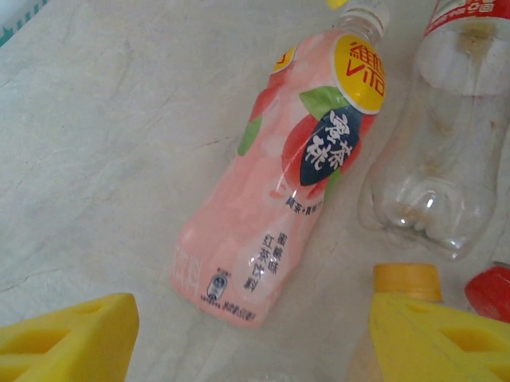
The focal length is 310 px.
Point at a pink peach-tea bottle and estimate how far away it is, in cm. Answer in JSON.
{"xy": [240, 246], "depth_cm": 15.0}
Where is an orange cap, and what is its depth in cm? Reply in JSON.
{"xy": [411, 280], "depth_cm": 14.6}
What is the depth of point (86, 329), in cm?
6.8
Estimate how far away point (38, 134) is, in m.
0.272
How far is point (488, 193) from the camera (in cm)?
14.7
